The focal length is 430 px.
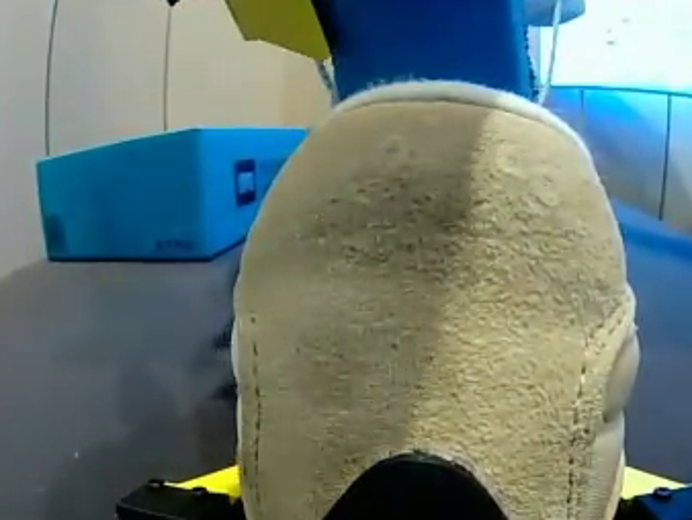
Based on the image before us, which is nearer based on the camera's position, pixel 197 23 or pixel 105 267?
pixel 105 267

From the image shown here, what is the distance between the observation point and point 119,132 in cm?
216.7

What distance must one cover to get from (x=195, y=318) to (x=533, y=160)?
282 mm

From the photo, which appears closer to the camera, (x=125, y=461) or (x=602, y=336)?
(x=602, y=336)

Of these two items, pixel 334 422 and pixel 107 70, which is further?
pixel 107 70

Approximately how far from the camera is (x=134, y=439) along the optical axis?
6.67 inches

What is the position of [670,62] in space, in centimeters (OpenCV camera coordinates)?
(128.8, -88.3, 129.7)

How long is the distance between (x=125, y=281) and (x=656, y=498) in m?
0.450

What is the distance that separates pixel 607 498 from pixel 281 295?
0.071m

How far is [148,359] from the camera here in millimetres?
244

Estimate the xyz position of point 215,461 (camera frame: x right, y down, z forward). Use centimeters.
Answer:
(-5.6, 7.9, 15.7)

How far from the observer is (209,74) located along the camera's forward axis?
2455mm

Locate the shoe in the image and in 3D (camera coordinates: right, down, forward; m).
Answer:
(435, 310), at (0.014, 0.008, 0.066)

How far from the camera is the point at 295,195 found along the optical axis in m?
0.076

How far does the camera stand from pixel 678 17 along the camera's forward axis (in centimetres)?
120.3

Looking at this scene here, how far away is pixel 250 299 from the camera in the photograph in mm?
79

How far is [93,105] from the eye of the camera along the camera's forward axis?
195.5 cm
